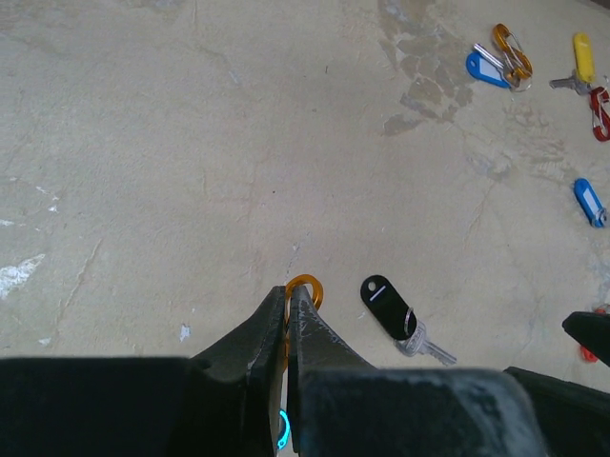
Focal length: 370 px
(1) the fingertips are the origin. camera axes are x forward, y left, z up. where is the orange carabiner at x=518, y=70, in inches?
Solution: (6.1, -7.1, 6.2)
